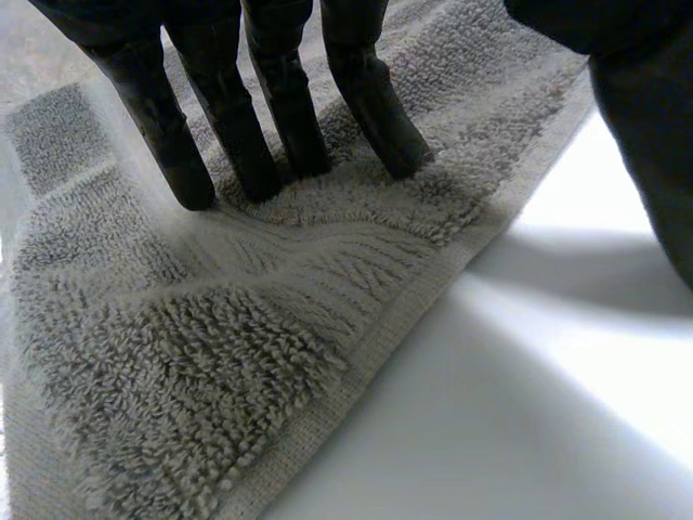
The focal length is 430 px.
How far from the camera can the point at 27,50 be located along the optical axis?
52.3 centimetres
